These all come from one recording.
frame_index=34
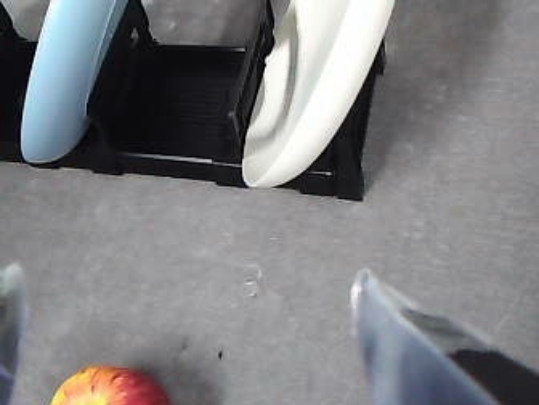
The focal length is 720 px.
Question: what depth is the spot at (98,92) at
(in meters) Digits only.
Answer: 0.471

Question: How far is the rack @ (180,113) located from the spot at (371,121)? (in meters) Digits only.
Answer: 0.141

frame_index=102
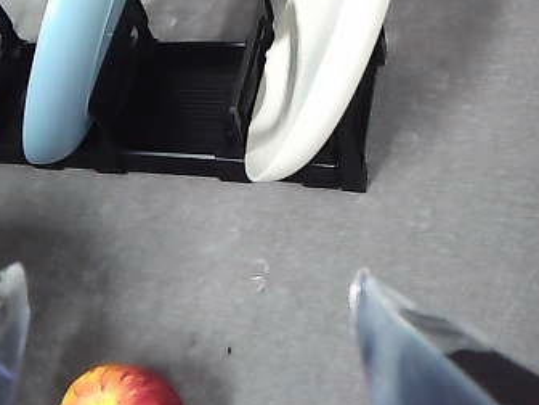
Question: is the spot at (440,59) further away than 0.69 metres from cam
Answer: no

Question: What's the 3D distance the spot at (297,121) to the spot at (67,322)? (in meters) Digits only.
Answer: 0.222

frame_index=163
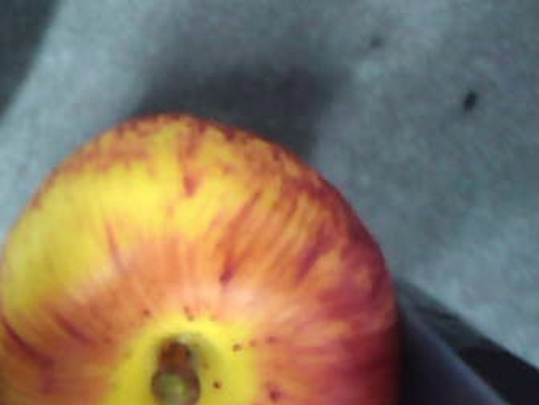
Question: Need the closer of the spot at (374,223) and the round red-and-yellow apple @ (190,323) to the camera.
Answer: round red-and-yellow apple @ (190,323)

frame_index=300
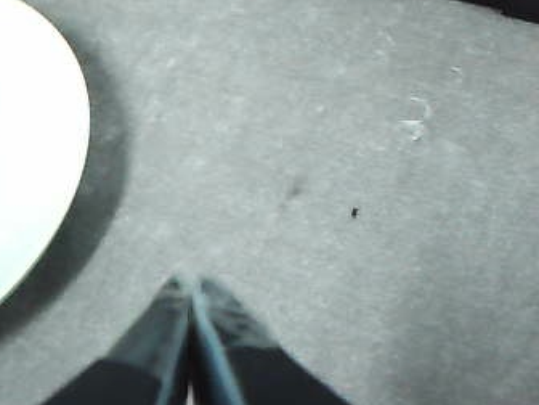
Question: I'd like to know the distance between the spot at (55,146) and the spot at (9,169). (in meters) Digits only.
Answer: 0.023

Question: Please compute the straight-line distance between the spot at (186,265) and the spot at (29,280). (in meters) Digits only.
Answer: 0.062

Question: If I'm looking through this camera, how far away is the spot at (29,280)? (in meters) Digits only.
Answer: 0.276

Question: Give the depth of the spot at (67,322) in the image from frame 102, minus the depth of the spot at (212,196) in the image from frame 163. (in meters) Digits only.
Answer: 0.380

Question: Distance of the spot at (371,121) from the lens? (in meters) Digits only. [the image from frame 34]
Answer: 0.511

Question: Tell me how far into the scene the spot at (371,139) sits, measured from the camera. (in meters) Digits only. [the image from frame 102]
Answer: 0.498

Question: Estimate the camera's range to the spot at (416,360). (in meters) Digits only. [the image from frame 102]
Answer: 0.109

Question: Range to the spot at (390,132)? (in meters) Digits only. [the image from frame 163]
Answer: 0.165

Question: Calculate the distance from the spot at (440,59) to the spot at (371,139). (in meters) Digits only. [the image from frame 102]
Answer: 0.079

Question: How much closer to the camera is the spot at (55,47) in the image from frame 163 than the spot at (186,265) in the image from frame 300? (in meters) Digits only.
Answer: 0.122

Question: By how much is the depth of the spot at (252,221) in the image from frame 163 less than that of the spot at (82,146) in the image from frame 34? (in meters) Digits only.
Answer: 0.414

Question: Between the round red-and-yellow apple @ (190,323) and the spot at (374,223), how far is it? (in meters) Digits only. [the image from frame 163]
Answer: 0.079

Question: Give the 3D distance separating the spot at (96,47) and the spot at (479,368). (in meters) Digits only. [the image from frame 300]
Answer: 0.212

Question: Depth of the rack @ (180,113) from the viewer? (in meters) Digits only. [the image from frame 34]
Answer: 0.539

